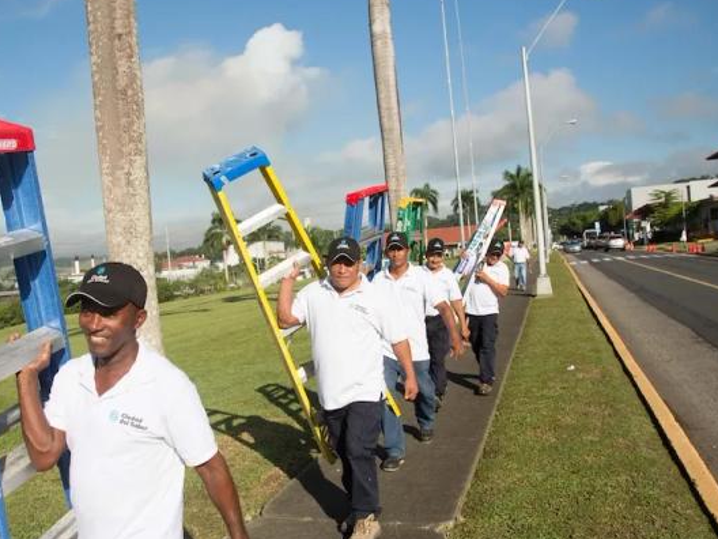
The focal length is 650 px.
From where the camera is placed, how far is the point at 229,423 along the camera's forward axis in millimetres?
7364

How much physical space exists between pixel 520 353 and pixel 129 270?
347 inches

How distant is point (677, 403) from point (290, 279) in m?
4.88

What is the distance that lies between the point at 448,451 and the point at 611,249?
6184cm

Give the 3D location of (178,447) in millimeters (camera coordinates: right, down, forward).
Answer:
(-635, 625, 2225)

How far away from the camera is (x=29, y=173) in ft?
8.49

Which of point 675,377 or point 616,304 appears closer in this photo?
point 675,377

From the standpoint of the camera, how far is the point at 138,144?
4.48 m

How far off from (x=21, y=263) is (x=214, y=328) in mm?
17674

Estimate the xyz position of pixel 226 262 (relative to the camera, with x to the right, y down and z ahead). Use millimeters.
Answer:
(-15406, -861, 73885)

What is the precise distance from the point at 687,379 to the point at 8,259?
8.20 m

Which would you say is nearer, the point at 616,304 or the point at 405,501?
the point at 405,501

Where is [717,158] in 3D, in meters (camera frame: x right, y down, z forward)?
(38.25, -11.87, 72.77)

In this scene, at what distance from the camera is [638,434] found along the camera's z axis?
5825 millimetres

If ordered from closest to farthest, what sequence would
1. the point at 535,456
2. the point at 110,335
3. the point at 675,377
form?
the point at 110,335
the point at 535,456
the point at 675,377

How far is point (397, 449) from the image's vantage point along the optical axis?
548cm

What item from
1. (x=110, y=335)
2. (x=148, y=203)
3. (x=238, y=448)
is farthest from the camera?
(x=238, y=448)

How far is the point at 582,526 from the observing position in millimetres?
4086

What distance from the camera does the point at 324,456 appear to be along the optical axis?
5.59 meters

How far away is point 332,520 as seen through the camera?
4473 mm

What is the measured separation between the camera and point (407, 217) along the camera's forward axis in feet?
29.5

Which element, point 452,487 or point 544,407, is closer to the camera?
point 452,487

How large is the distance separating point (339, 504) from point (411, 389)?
101cm
